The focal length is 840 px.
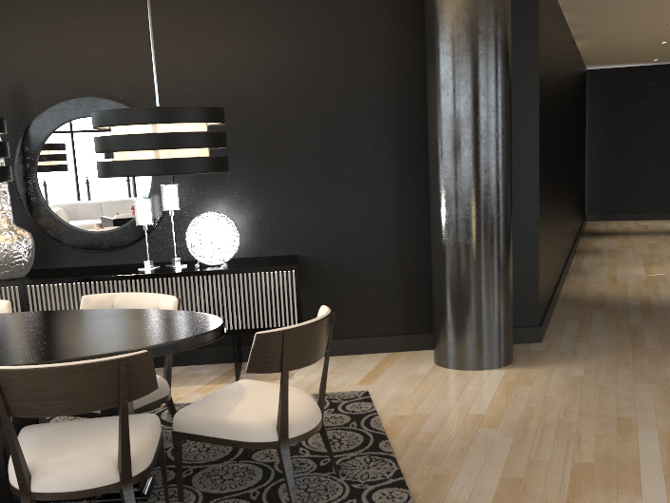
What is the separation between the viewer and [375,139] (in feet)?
19.8

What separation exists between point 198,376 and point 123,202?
4.34 feet

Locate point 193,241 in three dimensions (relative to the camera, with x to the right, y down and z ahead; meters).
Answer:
(-0.92, -0.06, 5.48)

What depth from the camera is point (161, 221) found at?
599cm

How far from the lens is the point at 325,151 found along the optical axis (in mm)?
6014

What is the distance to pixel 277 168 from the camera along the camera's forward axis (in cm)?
600

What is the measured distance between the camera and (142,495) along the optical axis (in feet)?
11.9

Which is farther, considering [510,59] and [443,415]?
[510,59]

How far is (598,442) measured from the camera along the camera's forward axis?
13.4ft

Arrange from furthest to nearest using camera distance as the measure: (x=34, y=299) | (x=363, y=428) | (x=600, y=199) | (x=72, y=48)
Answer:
(x=600, y=199) > (x=72, y=48) > (x=34, y=299) > (x=363, y=428)

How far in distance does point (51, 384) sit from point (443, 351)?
3.27 m

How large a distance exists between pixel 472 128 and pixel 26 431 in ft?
10.8

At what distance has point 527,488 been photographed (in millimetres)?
3574

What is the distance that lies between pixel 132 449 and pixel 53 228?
10.3ft

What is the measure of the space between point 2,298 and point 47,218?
750 millimetres

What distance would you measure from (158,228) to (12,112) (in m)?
1.23

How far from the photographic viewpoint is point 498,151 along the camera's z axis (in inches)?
214

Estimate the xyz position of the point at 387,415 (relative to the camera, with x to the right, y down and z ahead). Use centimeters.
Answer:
(30, 93, 469)

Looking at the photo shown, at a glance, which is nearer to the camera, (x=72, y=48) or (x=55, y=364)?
(x=55, y=364)

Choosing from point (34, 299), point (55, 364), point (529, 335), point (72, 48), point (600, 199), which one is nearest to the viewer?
point (55, 364)

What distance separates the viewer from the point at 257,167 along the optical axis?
236 inches

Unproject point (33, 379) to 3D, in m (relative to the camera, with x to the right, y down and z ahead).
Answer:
(-1.03, 0.44, 2.87)

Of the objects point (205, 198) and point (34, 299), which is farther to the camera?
point (205, 198)
